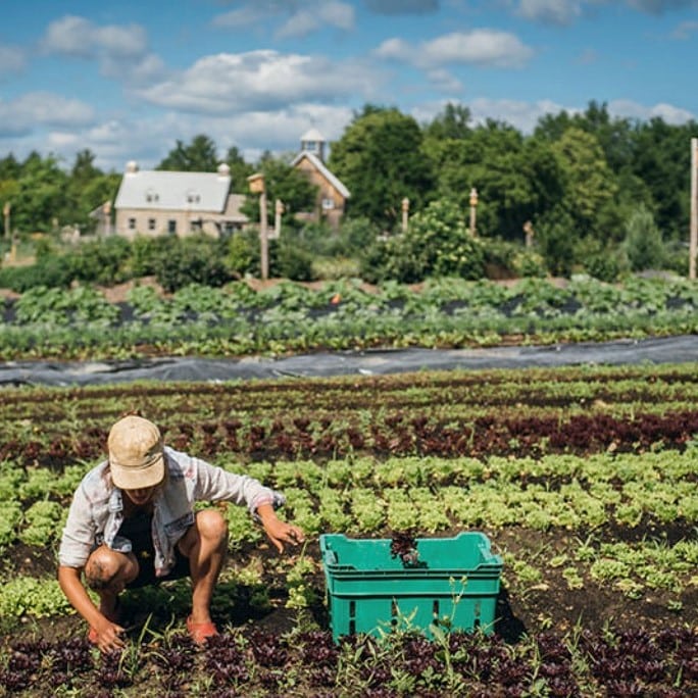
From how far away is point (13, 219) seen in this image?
197 feet

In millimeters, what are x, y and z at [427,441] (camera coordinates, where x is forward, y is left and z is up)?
(10070, -706, -835)

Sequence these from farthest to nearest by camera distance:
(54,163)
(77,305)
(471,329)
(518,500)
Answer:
(54,163)
(77,305)
(471,329)
(518,500)

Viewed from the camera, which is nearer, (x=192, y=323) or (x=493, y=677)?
(x=493, y=677)

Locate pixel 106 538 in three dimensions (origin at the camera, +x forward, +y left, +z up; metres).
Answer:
(5.39, 1.17, -0.92)

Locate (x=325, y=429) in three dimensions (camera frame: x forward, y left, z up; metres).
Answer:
(10.86, 0.23, -0.78)

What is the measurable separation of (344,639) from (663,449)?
5361mm

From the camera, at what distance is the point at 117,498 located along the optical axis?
528 cm

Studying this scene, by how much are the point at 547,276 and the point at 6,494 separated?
81.4 ft

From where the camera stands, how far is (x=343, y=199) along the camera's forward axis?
73188 millimetres

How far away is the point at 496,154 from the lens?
65.4 metres

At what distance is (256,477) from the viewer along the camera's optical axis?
9.02 m

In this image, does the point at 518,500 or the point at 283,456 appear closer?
the point at 518,500

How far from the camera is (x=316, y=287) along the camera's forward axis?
25.8 metres

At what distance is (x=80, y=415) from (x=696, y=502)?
7.17 meters

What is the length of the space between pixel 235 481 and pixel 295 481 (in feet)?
10.9

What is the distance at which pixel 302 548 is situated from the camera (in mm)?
7324

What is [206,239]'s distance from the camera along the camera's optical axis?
105 feet

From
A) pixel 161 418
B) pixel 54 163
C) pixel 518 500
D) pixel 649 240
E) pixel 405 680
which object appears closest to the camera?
pixel 405 680

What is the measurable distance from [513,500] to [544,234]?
25069mm

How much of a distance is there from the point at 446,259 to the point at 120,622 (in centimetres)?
2257

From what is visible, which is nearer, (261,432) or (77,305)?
(261,432)

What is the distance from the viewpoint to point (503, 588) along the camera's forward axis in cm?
648
